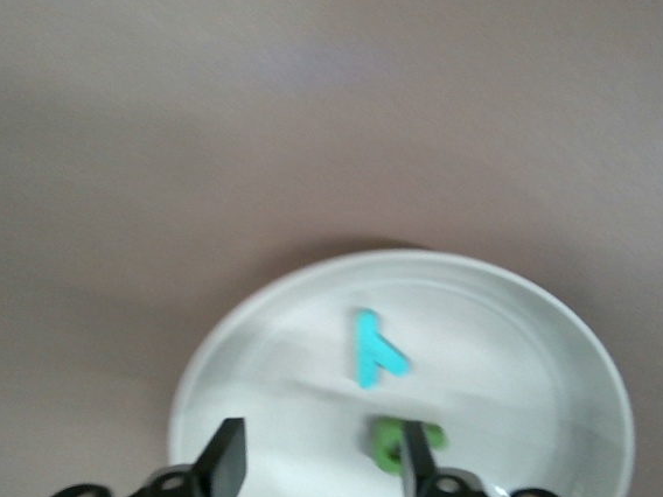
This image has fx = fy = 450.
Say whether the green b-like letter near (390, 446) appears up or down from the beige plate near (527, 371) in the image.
down
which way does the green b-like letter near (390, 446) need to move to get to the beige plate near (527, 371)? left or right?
right
